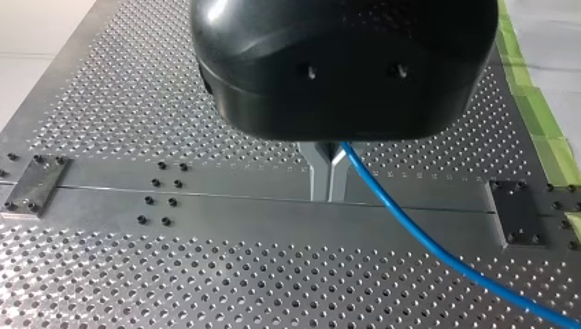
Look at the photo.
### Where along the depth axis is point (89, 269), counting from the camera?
479 mm

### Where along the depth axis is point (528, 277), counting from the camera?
478 mm

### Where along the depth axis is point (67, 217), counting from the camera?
523 mm

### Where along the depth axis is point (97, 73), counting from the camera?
708 mm

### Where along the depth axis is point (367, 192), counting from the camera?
555 mm

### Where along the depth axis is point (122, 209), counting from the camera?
532 mm

